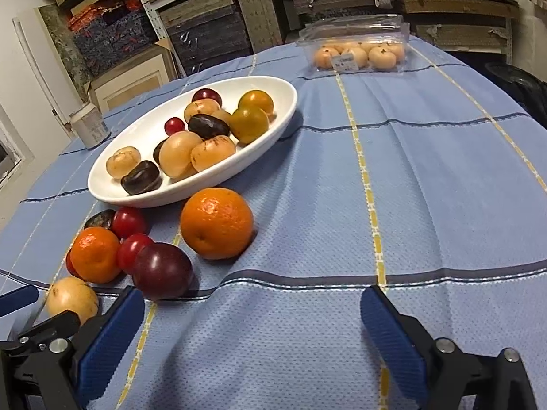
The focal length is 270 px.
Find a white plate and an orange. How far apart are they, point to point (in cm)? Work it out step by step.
White plate: at (144, 135), depth ≈ 36.5 cm
Orange: at (215, 219), depth ≈ 16.2 cm
Difference in the image plane ≈ 18.0 cm
Depth difference = 36.5 - 16.2 = 20.3 cm
Straight-line distance = sqrt(difference in the image plane^2 + depth difference^2) = sqrt(18.0^2 + 20.3^2) = 27.1 cm
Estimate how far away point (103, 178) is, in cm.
28.8
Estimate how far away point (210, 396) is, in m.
0.121
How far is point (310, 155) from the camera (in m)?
0.233
